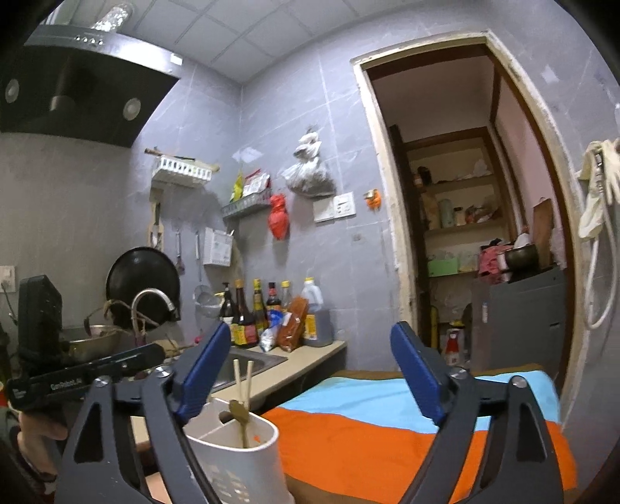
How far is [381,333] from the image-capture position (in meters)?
0.780

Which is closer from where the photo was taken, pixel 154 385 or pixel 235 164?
pixel 154 385

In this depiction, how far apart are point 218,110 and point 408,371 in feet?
4.814

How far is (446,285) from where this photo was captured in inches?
67.35

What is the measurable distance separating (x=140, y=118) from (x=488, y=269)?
204.5cm

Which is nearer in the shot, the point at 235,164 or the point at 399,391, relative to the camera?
the point at 399,391

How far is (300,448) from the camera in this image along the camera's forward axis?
0.879ft

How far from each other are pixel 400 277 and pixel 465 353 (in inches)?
45.11

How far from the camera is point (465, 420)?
0.051 m

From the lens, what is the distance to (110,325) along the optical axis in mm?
593

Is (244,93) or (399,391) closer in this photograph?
(399,391)

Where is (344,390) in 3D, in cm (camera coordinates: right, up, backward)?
(7.3, -26.5, -42.5)

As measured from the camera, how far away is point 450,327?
5.161 ft

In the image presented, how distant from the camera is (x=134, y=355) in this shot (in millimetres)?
131

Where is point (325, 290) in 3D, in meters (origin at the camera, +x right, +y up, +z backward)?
(0.066, -0.119, -0.902)

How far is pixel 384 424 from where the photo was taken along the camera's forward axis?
300mm

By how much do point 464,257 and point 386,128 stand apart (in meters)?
1.396
